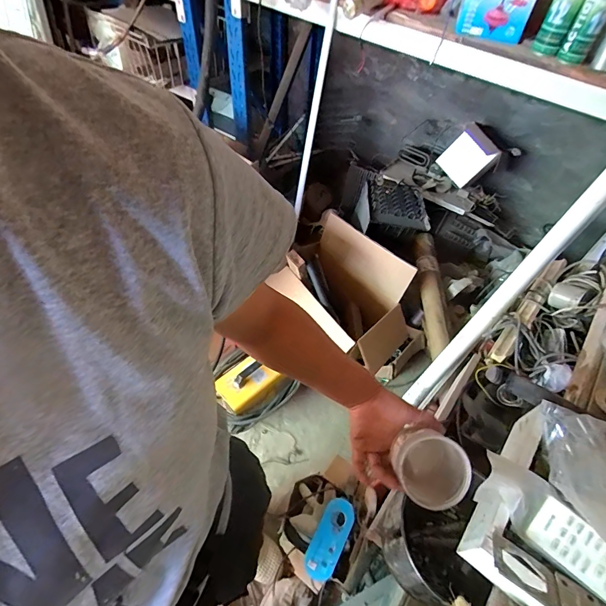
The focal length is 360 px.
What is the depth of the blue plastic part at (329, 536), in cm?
90.9
